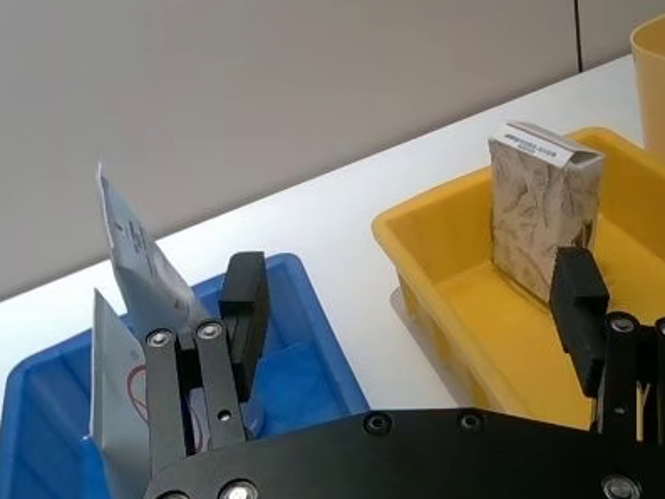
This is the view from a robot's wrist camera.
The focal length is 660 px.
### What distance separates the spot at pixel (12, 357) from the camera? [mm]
522

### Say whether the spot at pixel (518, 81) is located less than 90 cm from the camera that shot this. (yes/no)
Yes.

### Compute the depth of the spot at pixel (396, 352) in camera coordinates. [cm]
44.7

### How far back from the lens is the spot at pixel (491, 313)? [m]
0.442

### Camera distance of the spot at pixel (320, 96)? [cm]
59.1

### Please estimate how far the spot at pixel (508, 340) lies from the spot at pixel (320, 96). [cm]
28.8

